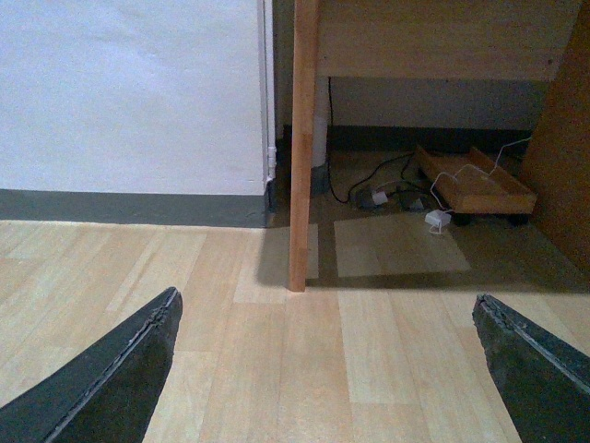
### Which is farther away in this picture, pixel (x=218, y=290) or pixel (x=399, y=227)?
The more distant is pixel (x=399, y=227).

### Given pixel (x=450, y=257) and the wheeled tray near (x=475, y=189), return the one closer to the camera.
Pixel (x=450, y=257) sits closer.

### What's the z-distance of pixel (x=213, y=376) from the camera?
68.4 cm from the camera.

### Can you measure the wheeled tray near (x=475, y=189) to pixel (x=213, y=376)?
approx 101.4 cm

### camera-to-pixel (x=339, y=245) minus camera-to-pixel (x=359, y=295)?
It's 17.6 cm farther away.

